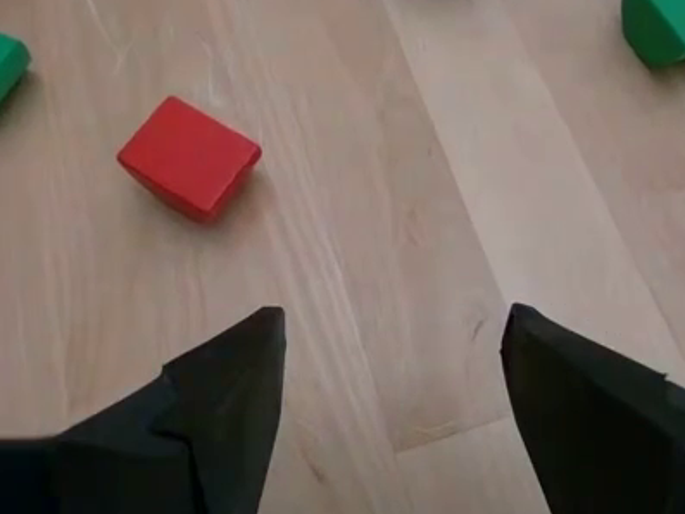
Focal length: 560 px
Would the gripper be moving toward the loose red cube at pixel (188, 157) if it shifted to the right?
nope
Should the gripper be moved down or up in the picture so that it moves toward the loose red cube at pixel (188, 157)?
up
